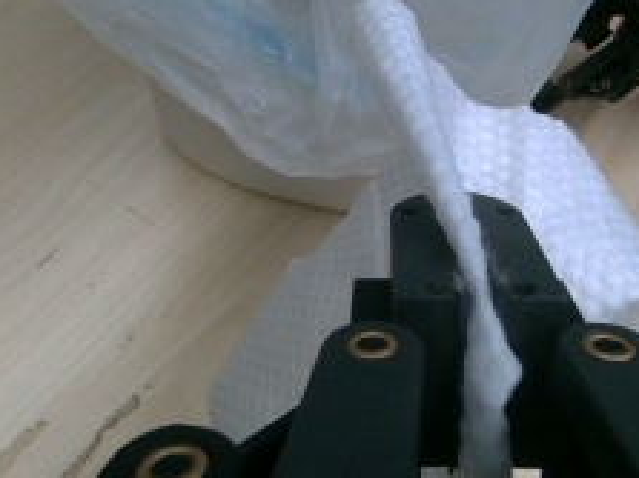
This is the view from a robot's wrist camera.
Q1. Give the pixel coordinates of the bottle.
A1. No bottle in this image

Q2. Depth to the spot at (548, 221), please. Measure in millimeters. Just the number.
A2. 130

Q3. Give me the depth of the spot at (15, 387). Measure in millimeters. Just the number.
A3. 290

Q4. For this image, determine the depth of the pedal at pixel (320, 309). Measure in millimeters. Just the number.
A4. Pedal not found

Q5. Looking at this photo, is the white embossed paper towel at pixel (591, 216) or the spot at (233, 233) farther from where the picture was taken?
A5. spot at (233, 233)

